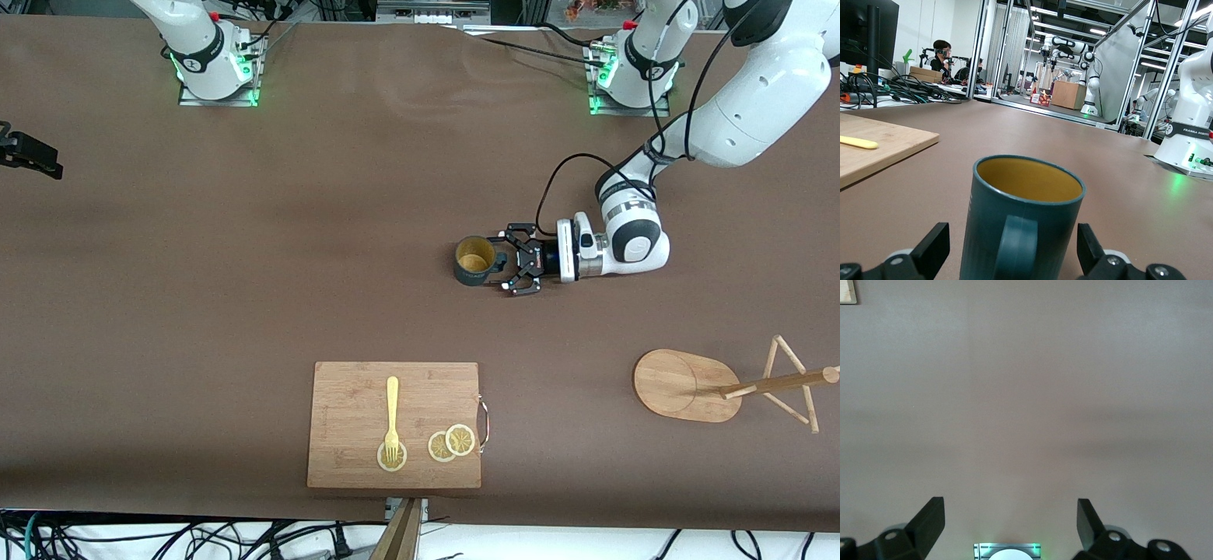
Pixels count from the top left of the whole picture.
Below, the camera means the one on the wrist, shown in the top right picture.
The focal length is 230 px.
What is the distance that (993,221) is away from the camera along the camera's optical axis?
0.404 feet

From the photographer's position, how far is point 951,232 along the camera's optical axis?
0.735 ft

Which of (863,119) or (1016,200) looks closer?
(1016,200)

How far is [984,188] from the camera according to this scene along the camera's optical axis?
0.415ft

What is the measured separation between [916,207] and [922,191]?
0.04 m

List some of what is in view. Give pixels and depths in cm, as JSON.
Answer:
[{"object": "cup", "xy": [1021, 222], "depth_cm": 11.5}]

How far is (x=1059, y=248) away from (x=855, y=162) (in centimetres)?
28.7

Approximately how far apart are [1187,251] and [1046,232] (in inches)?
10.37

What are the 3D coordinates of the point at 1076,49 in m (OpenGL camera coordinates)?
(0.504, 0.967, -2.335)

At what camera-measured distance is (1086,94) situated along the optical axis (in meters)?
2.53

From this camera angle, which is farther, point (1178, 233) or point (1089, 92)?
point (1089, 92)

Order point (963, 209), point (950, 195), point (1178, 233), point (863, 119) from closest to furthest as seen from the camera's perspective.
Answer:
1. point (963, 209)
2. point (950, 195)
3. point (1178, 233)
4. point (863, 119)

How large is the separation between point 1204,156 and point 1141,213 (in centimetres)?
49.5

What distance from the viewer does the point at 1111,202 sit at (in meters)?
0.38

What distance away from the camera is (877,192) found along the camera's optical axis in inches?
10.30

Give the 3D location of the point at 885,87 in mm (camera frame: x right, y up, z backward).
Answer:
(-583, 224, -916)

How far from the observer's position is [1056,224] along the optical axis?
0.404 ft

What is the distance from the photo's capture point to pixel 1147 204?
402 millimetres
